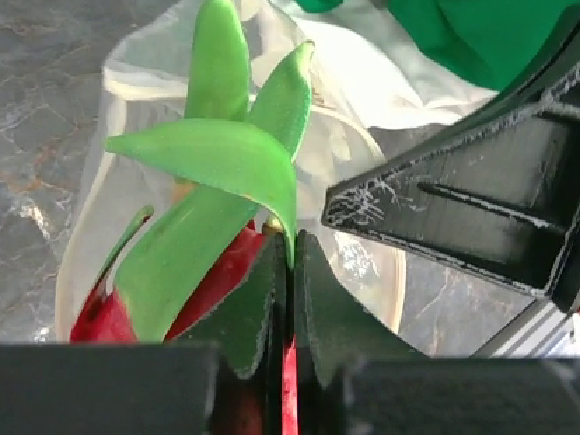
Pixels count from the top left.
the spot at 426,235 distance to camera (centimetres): 19
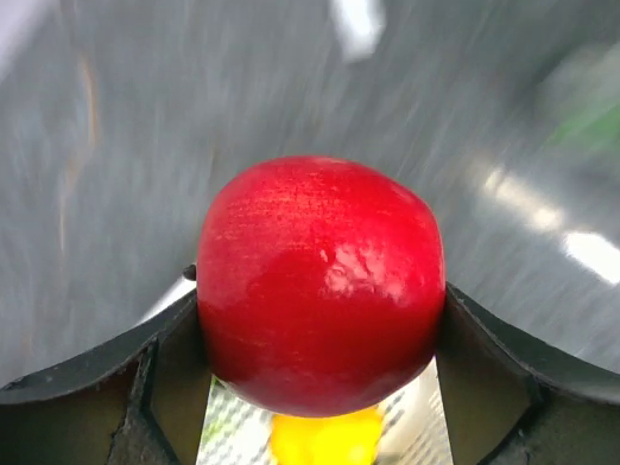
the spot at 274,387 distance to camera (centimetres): 11
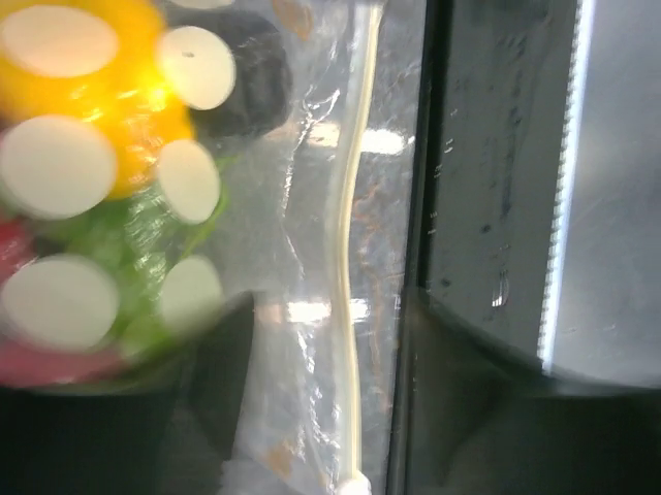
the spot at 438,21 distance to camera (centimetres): 27
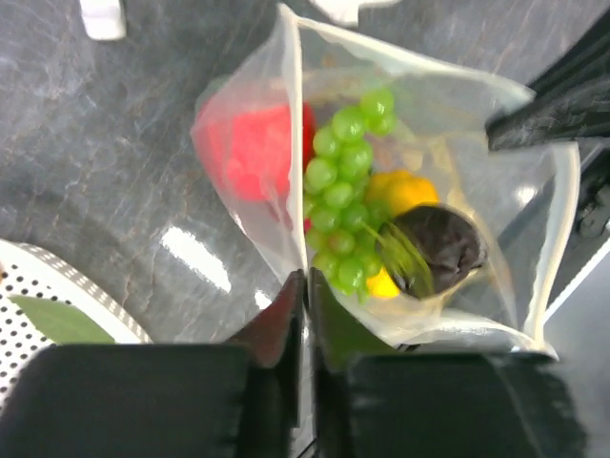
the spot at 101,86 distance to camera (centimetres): 32
